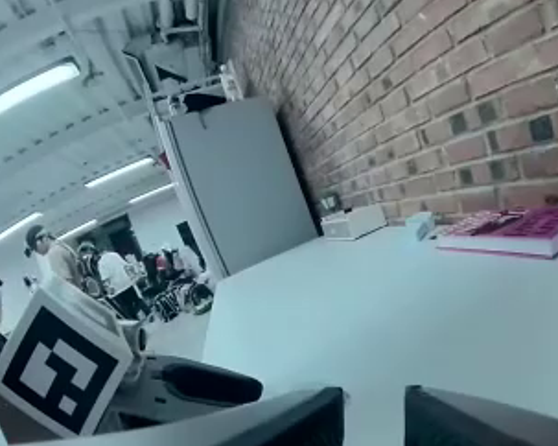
(1) Could you check which is nearer to the camera, the point at (533, 275) or the point at (264, 187)?
Solution: The point at (533, 275)
(2) Could you check which is nearer to the camera, the point at (253, 308) or the point at (319, 111)?
Solution: The point at (253, 308)
(3) Could you check which is nearer to the camera, the point at (269, 220) or the point at (148, 177)?
Solution: The point at (269, 220)
(4) distance from camera to the point at (127, 168), in m?
Solution: About 4.63m
(5) Estimate the real-world distance between the point at (269, 220) and the point at (264, 187). Measure in m.
Solution: About 0.16m
